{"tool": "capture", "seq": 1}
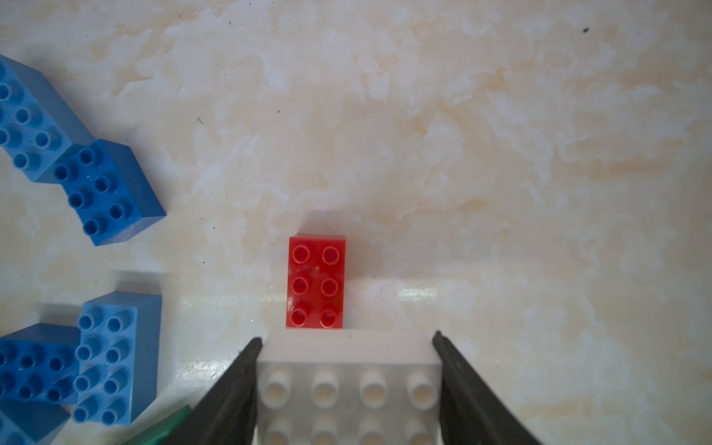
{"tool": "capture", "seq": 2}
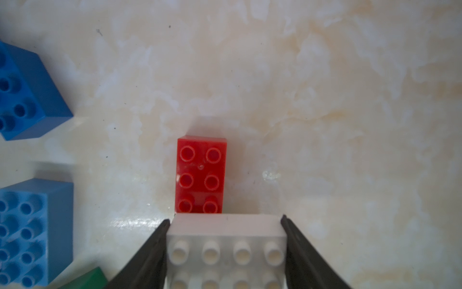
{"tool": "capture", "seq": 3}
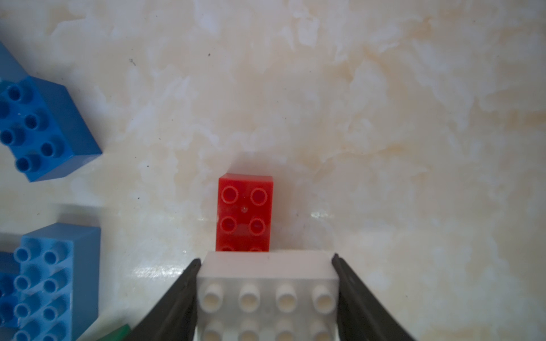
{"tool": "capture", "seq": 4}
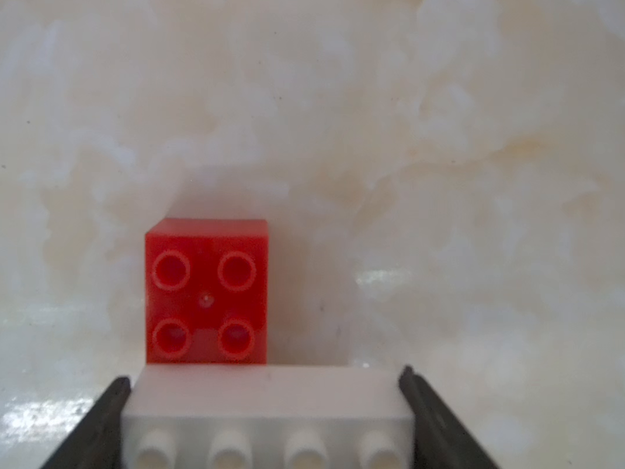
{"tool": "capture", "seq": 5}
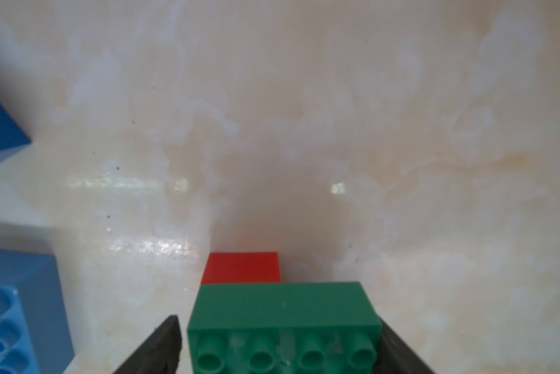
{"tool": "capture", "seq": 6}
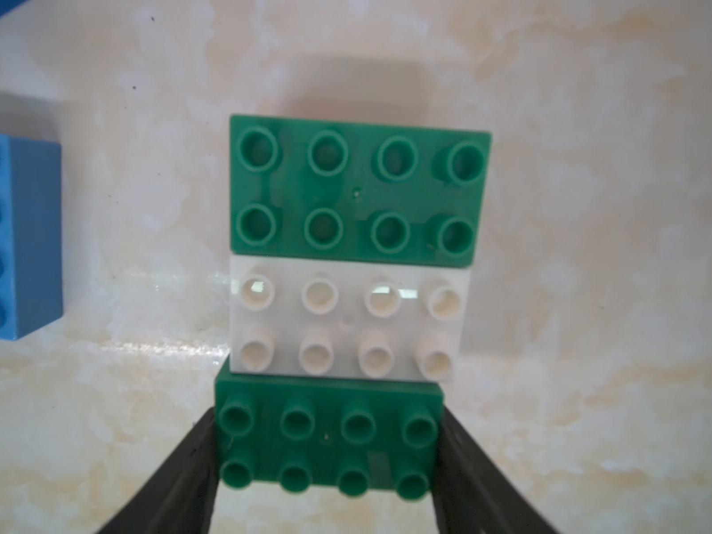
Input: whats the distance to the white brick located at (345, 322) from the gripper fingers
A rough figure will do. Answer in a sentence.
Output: Distance from the claw tips to the white brick located at (345, 322) is estimated at 38 mm.
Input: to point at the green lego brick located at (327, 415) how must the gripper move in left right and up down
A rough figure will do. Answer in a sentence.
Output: To face the green lego brick located at (327, 415) head-on, the hand should translate 0 mm right and 15 mm up.
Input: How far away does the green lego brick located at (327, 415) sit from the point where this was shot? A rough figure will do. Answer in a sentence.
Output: Measured from the camera, the green lego brick located at (327, 415) is 82 mm away.
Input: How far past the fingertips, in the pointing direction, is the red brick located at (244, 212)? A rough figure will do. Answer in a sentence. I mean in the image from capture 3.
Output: The remaining forward travel before the fingers are even with the red brick located at (244, 212) is 21 mm.
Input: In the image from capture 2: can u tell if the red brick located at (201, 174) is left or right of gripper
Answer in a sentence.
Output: Measured against the claw, the red brick located at (201, 174) lies left.
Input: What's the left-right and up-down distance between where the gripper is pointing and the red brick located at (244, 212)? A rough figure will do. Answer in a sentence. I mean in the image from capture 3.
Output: For the TCP to aim directly at the red brick located at (244, 212), the required in-plane correction is 14 mm left and 19 mm up.
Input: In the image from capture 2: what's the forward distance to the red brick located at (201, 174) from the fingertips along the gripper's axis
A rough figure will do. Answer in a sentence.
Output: Only counting the approach direction, the red brick located at (201, 174) is forward of the fingertip plane by 19 mm.
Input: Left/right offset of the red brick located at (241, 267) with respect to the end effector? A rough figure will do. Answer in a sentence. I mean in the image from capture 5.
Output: For the fingers to line up with the red brick located at (241, 267), the hand should shift 14 mm left.
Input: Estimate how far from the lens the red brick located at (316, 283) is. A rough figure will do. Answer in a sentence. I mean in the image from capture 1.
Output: The distance between the camera and the red brick located at (316, 283) comes out to 136 mm.
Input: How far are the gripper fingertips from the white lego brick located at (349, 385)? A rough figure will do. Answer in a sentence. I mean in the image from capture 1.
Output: From the end effector fingertips to the white lego brick located at (349, 385) it is 21 mm.
